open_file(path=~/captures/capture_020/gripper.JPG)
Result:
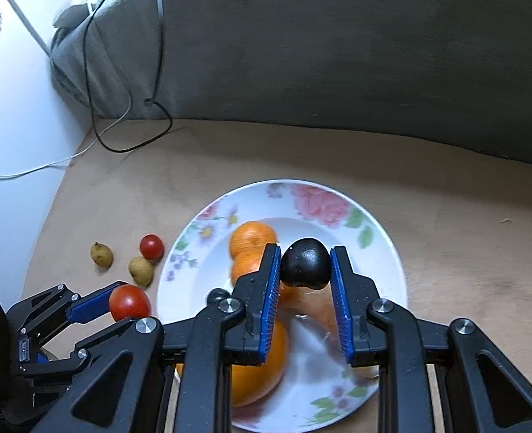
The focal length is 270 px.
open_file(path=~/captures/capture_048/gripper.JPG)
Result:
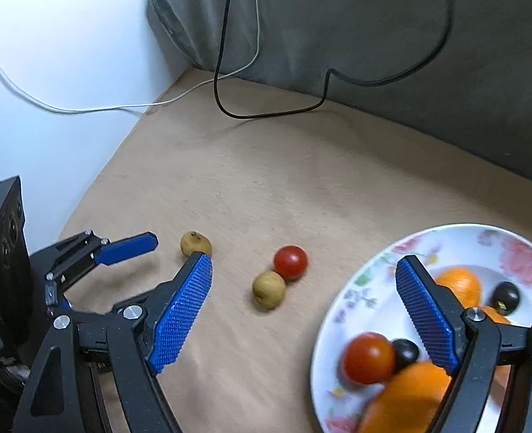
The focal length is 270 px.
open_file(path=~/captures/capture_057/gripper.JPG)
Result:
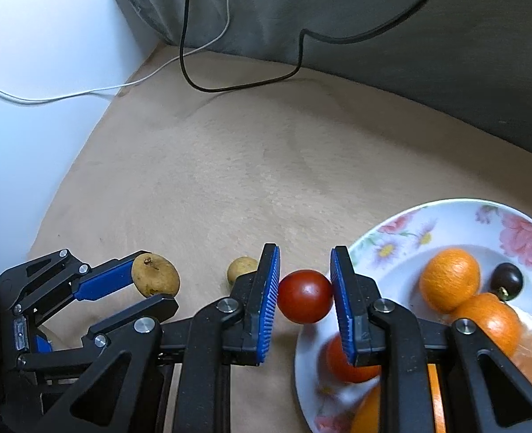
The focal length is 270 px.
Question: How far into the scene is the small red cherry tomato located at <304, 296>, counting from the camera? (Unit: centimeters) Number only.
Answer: 10.9

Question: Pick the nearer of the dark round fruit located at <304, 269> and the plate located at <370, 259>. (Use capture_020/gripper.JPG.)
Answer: dark round fruit

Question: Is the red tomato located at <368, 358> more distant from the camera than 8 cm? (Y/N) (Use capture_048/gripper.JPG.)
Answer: Y.

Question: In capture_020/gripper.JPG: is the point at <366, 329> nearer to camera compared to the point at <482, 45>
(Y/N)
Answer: Y.

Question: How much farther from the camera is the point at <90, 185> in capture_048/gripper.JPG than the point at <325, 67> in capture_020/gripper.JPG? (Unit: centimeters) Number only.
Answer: 20.5

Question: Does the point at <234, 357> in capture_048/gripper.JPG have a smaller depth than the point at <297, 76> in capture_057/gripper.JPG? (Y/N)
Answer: Y.

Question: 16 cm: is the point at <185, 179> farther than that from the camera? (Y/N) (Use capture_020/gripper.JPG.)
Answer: Y.

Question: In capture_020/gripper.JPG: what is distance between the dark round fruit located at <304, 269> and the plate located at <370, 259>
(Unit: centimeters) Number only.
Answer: 6.6

